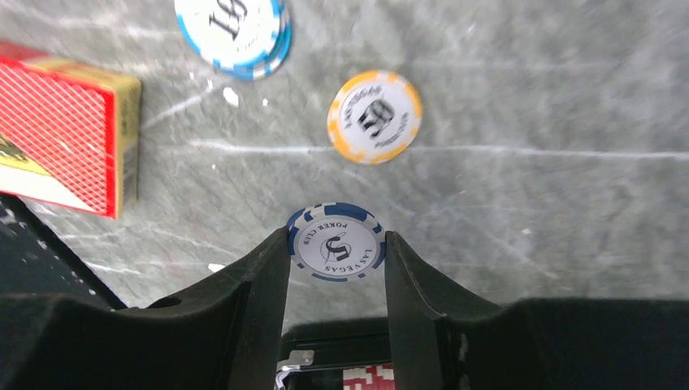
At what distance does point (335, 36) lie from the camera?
147 millimetres

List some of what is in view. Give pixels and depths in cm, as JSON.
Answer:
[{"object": "orange-rimmed chip", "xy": [375, 117], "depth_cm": 15.6}, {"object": "light-blue-rimmed chip", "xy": [231, 32], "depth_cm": 13.7}]

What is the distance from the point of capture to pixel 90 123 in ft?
0.47

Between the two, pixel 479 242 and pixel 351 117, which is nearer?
pixel 351 117

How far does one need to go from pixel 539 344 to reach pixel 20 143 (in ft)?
0.65

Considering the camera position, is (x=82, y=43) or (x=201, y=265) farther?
(x=201, y=265)

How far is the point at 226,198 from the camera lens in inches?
7.37

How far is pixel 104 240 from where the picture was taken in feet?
0.66

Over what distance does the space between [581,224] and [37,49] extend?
280mm

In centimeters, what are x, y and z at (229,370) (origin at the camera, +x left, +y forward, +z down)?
(2.5, 7.3, 3.7)

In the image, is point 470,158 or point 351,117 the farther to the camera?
point 470,158

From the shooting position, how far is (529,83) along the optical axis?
6.20 inches

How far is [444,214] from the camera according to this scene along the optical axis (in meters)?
0.19

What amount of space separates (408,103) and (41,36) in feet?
0.52

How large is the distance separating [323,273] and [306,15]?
10.8 cm

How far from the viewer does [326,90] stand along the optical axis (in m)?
0.16

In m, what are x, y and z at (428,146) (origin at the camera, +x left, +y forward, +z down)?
(-0.038, 0.173, -0.023)

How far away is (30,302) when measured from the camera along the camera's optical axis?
33 mm
